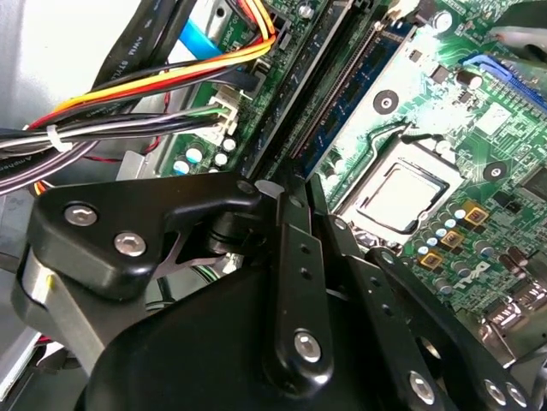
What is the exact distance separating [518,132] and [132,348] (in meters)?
0.194

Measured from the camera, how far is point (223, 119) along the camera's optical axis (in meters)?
0.142

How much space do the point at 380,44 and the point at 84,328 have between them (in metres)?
0.141

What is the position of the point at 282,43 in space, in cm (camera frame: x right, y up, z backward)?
(0.4, 6.3, -13.1)

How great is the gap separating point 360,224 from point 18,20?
19.9cm

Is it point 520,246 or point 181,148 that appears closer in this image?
point 181,148

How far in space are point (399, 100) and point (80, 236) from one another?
145 millimetres

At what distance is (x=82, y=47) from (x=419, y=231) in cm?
20.2

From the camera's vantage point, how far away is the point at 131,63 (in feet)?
0.338

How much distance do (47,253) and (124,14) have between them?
0.437 feet

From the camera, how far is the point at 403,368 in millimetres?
69

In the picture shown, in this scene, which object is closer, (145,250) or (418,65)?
(145,250)

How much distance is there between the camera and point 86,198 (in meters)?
0.078

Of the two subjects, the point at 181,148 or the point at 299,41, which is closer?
the point at 299,41

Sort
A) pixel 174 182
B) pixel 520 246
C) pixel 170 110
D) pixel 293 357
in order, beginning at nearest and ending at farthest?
pixel 293 357 < pixel 174 182 < pixel 170 110 < pixel 520 246

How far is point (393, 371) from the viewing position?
0.067 meters

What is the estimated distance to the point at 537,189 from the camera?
0.606 feet

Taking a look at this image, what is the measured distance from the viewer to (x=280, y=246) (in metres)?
0.093

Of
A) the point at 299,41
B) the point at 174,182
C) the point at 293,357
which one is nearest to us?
the point at 293,357

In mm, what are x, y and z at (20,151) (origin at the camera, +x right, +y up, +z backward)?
(-83, 18, -110)

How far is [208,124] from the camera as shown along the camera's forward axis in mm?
132

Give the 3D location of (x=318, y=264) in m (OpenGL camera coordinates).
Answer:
(0.012, -0.016, -0.093)

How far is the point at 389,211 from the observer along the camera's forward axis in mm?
186
